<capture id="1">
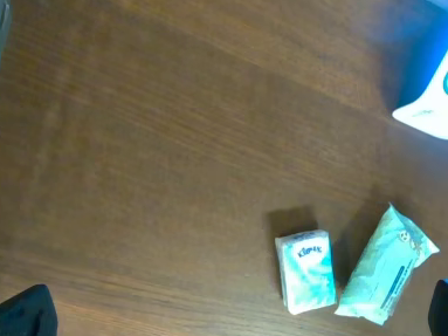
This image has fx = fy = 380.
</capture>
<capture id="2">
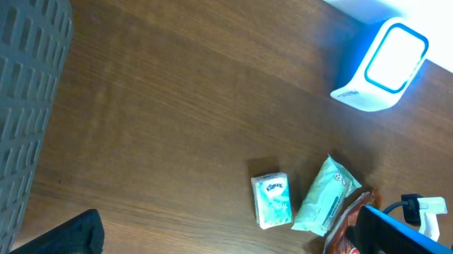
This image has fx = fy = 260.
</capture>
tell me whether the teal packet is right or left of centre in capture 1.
Right.
